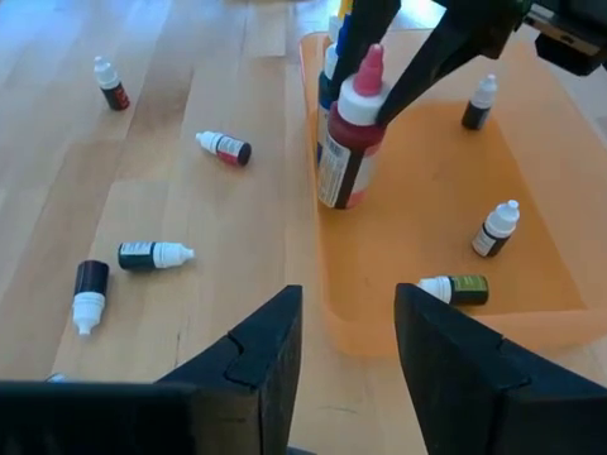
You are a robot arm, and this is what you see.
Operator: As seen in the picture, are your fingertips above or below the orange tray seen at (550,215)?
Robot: Below
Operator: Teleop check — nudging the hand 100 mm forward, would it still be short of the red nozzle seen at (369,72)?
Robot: Yes
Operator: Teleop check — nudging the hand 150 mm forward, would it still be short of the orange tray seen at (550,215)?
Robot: Yes
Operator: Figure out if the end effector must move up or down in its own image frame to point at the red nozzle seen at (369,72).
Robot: up
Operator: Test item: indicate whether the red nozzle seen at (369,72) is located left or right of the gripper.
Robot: right
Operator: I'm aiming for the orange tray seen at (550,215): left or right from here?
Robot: right
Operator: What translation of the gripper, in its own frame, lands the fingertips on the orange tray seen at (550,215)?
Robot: Right 176 mm / down 37 mm / forward 194 mm
